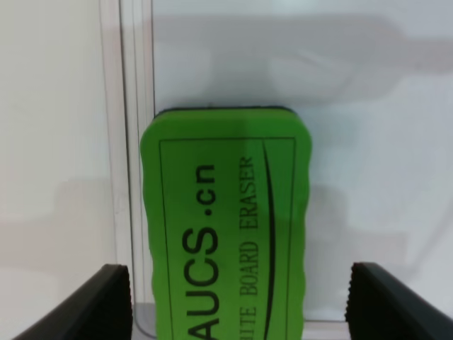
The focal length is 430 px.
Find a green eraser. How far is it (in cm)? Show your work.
Position in the image: (225, 170)
Opposite edges: (148, 223), (304, 223)
Span in pixels = 304 − 148 = 156 px
True span ≈ 5.6 cm
Depth = focal length × true span / span in pixels = 430 × 5.6 / 156 = 15.4 cm
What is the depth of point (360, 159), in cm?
17.0
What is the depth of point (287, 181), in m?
0.15
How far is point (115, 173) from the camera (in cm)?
17.3
